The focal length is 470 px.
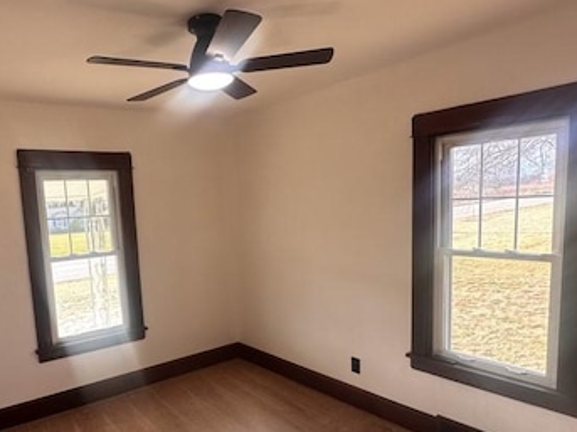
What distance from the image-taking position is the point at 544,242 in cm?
266

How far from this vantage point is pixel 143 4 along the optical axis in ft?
6.41

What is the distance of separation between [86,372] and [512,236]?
10.4ft

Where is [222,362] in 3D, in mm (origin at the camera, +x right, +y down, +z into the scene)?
(-670, 1462, 4436)

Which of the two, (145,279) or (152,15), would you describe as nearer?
(152,15)

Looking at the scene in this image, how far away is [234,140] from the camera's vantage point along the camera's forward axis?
176 inches

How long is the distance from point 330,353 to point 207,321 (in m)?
1.28

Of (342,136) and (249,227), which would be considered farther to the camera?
(249,227)

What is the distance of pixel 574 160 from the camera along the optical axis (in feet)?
8.19

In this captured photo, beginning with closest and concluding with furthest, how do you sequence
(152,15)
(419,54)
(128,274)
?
(152,15) < (419,54) < (128,274)

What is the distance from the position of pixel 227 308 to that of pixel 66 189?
1.92m

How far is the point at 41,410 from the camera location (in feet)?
10.6

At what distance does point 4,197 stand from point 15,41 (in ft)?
4.54

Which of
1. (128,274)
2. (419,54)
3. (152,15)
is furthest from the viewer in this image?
(128,274)

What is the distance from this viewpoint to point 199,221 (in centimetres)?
428

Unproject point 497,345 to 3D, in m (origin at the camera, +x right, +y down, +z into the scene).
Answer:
(1.18, 0.78, 2.88)

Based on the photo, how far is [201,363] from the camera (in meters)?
4.27

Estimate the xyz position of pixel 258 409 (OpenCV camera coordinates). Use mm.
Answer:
(-250, 1503, 3464)

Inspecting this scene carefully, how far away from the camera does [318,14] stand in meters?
2.28

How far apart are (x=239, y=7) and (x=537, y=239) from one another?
6.30ft

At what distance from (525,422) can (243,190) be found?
9.28 feet

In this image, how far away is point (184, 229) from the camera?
416 cm

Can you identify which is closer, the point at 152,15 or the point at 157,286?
the point at 152,15
